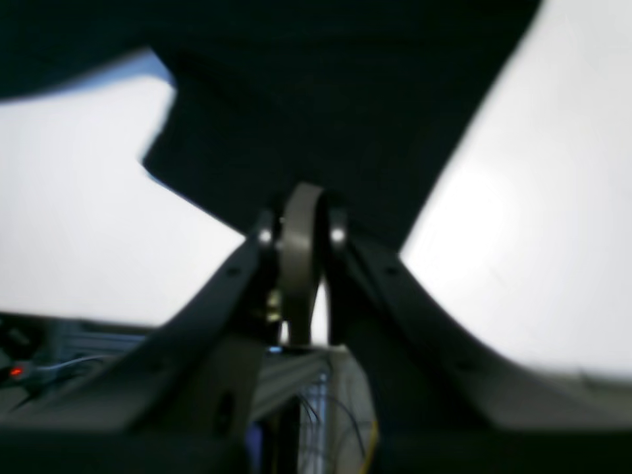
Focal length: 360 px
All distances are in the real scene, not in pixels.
The distance of the spot at pixel (495,74) from the spot at pixel (272,97) is about 14.8 centimetres.
The spot at pixel (272,97) lies at roughly 26.3 centimetres from the camera.
The spot at pixel (96,297) sits 25.8 centimetres from the camera.
The camera sees the spot at pixel (495,74) at a depth of 22.7 centimetres.
The estimated depth of the spot at pixel (228,168) from the camera is 25.8 centimetres.
In camera coordinates, the spot at pixel (221,54) has a depth of 28.1 centimetres.
